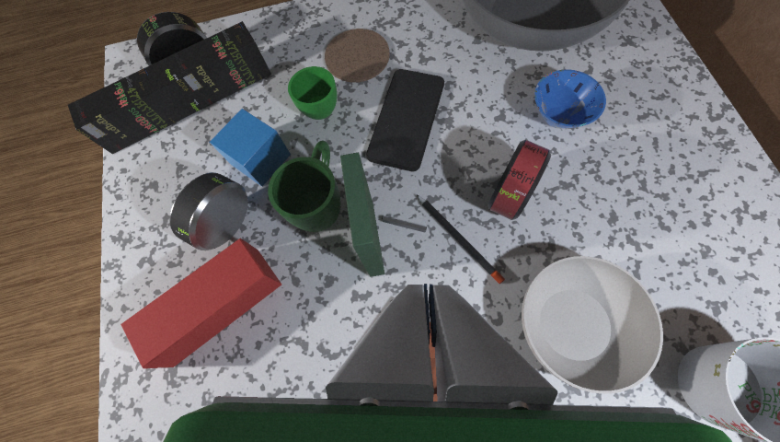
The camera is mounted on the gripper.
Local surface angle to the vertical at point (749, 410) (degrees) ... 90°
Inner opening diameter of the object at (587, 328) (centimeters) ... 12 centimeters
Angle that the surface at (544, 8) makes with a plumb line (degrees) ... 90°
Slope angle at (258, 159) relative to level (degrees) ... 90°
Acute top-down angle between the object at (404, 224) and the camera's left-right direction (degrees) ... 16°
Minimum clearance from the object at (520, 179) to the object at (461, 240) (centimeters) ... 4 centimeters
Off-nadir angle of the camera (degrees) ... 20°
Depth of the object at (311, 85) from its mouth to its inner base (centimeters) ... 4 centimeters
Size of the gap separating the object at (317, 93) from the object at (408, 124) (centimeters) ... 6 centimeters
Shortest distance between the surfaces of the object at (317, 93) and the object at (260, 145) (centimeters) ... 5 centimeters
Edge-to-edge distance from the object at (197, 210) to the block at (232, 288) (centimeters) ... 2 centimeters
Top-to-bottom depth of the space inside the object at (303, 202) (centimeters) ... 6 centimeters
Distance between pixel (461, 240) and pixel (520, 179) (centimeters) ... 10 centimeters
